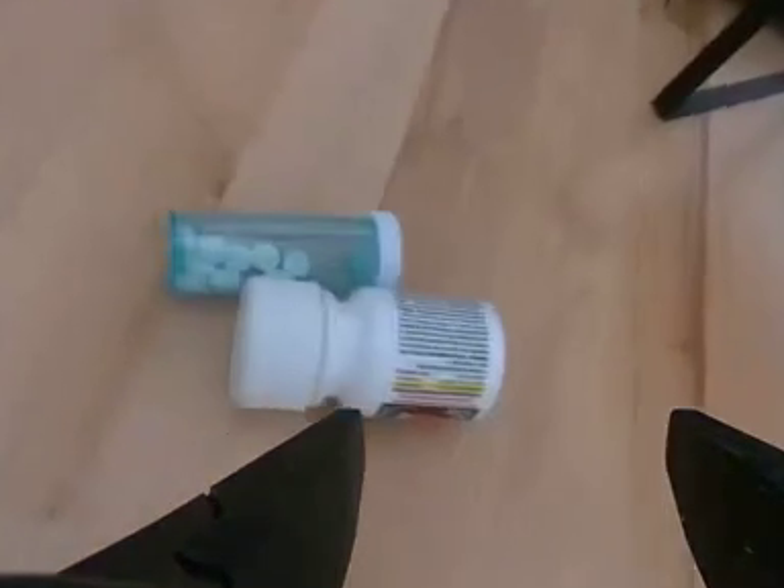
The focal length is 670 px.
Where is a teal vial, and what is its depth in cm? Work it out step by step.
Position in the image: (280, 250)
Edge pixels: (168, 255), (399, 255)
Span in the image = 399 - 168 = 231 px
Physical span ≈ 6.2 cm
Depth = focal length * physical span / span in the image = 670 * 6.2 / 231 = 18.0 cm
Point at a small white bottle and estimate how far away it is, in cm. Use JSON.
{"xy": [364, 350], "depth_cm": 16.8}
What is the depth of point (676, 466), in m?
0.104
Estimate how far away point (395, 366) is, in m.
0.170
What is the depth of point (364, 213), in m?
0.219
